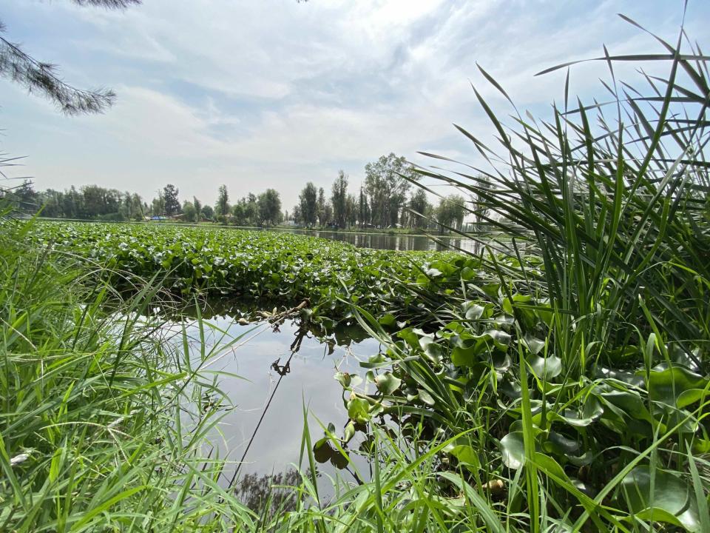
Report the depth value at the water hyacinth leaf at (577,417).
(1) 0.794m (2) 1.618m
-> (1)
